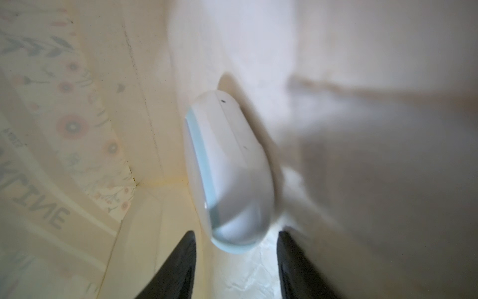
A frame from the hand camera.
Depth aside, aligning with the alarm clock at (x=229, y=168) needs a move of 0.004m to the left and 0.044m up.
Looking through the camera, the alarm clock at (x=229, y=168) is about 0.078m away.
